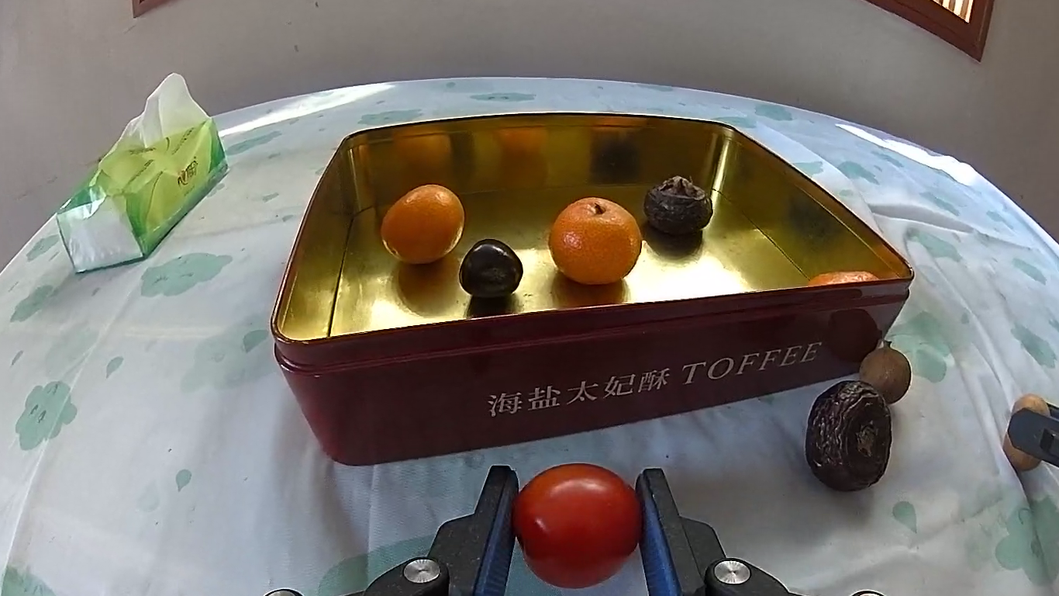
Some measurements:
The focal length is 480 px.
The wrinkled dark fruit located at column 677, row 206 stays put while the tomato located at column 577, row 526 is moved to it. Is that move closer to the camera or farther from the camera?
Farther.
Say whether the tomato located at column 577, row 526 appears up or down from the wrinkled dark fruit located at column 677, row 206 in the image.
Down.
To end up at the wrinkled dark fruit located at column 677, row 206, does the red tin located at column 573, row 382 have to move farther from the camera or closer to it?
Farther.
